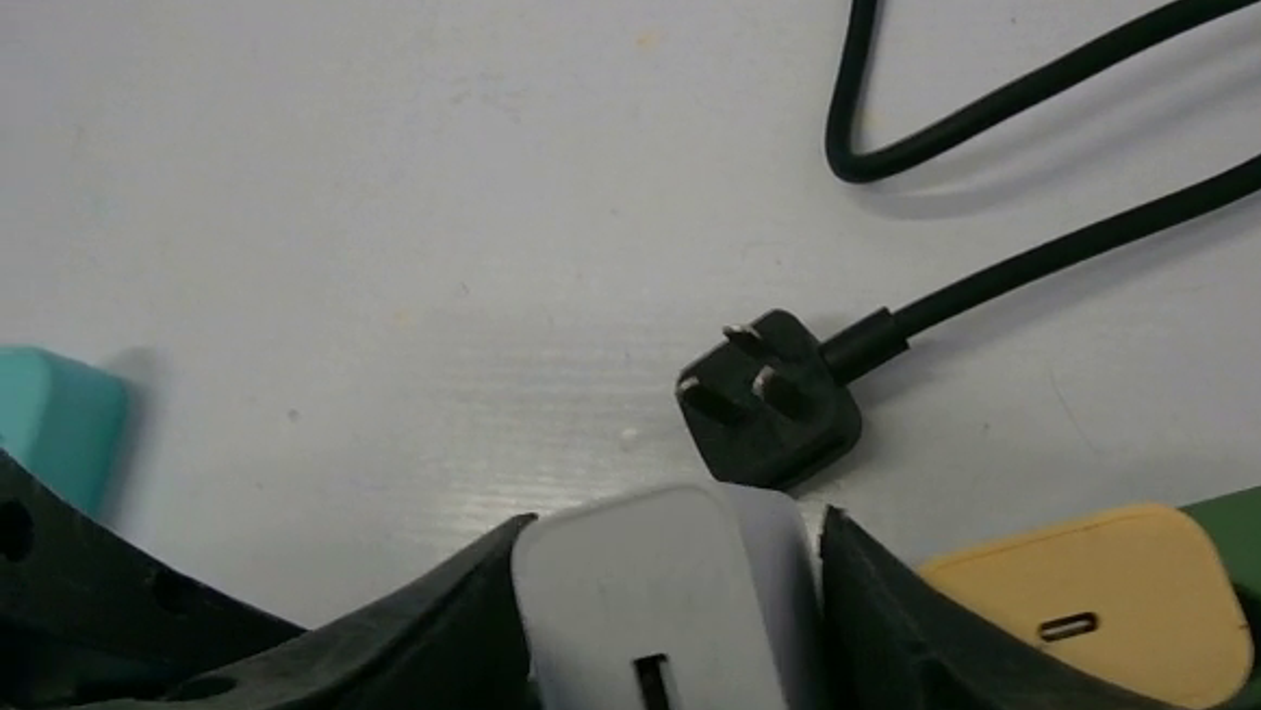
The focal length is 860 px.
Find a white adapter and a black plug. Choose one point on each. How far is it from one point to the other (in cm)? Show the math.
White adapter: pixel (667, 600), depth ≈ 10.6 cm
Black plug: pixel (769, 407), depth ≈ 19.0 cm
Offset in the image plane ≈ 3.2 cm
Depth offset = 19.0 - 10.6 = 8.4 cm
Total distance = √(offset in the image plane² + depth offset²) = √(3.2² + 8.4²) = 9.0 cm
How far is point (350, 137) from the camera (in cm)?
27.4
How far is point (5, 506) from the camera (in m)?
0.11
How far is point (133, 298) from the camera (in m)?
0.29
